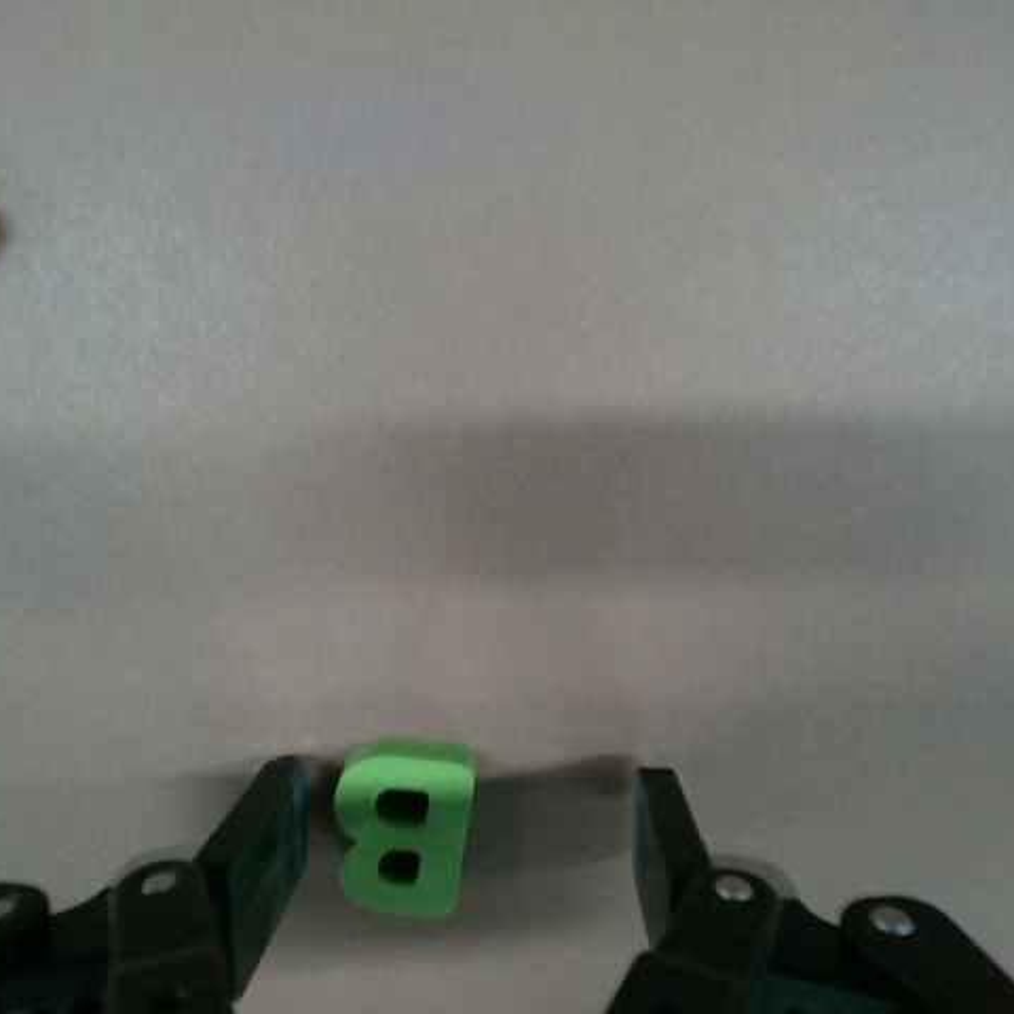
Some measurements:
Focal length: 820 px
the green letter at x=402, y=793 span across ... 2.4 cm
